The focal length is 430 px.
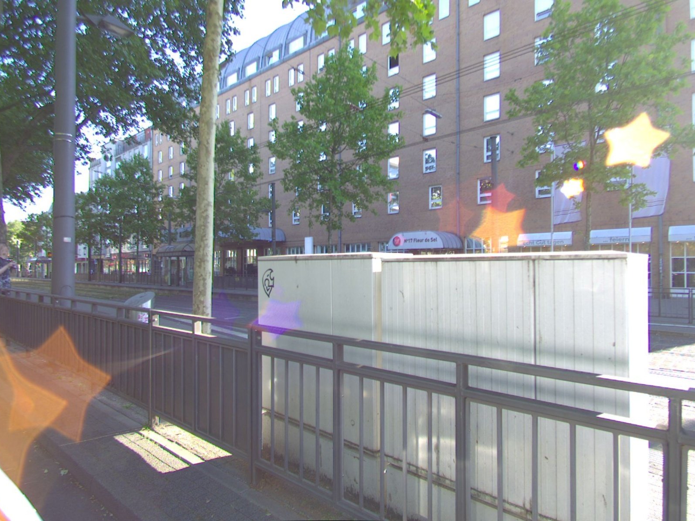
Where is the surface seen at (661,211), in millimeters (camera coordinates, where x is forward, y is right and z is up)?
(19310, 13666, 2077)

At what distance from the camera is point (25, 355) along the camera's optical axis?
641 cm

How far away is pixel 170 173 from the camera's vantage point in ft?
203

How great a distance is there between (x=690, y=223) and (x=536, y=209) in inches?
300

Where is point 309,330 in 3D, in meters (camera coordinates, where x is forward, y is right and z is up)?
(11.29, -0.99, -1.78)

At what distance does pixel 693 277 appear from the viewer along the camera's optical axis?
2757cm

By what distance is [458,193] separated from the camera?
31206 millimetres

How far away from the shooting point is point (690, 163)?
2276cm

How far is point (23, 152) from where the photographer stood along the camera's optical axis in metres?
19.1

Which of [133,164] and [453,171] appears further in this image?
[133,164]

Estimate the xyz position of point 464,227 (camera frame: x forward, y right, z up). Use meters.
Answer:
(30.87, 8.26, 2.28)

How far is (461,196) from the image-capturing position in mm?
31061

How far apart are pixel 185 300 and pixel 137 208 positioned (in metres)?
16.8

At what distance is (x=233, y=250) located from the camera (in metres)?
50.2

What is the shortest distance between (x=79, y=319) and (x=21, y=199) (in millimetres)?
44812

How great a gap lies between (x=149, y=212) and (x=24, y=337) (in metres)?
36.5

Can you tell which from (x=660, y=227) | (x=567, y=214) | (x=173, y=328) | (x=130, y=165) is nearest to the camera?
(x=173, y=328)

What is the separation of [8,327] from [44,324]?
2110 millimetres

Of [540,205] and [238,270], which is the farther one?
[238,270]

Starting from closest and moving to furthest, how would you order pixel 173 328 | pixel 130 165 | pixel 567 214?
pixel 173 328
pixel 567 214
pixel 130 165

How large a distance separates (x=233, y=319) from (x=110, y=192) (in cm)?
3130

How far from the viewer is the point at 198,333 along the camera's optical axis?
952 centimetres

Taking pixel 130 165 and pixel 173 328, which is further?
pixel 130 165
